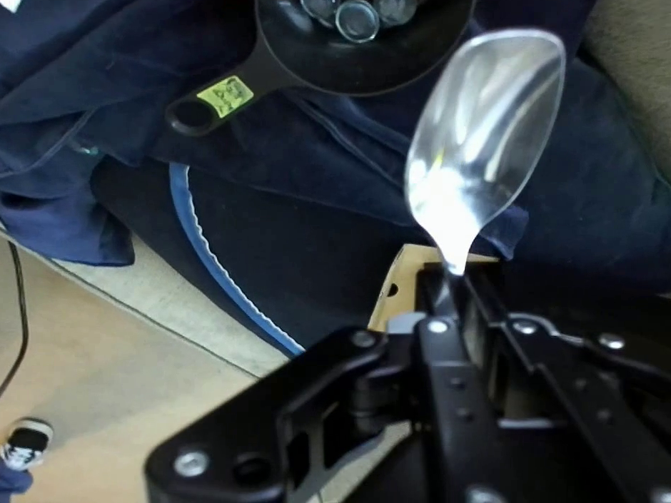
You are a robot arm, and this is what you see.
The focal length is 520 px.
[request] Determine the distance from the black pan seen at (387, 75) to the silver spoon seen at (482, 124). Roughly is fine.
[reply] 4 inches
